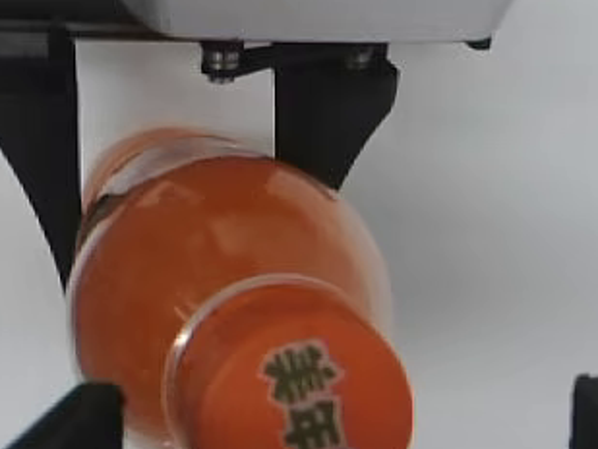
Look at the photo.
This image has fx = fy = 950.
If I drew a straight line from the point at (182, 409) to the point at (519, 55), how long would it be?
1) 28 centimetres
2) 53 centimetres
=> 1) 28 centimetres
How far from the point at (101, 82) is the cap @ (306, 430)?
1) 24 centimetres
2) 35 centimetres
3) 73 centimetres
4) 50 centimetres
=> 1) 24 centimetres
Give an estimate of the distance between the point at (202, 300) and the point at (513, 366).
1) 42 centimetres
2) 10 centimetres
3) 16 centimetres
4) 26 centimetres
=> 4) 26 centimetres
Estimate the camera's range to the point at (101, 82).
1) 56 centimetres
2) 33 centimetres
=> 2) 33 centimetres
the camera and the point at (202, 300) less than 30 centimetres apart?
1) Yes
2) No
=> 1) Yes
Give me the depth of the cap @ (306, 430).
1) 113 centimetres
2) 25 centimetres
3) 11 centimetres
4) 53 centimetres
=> 3) 11 centimetres
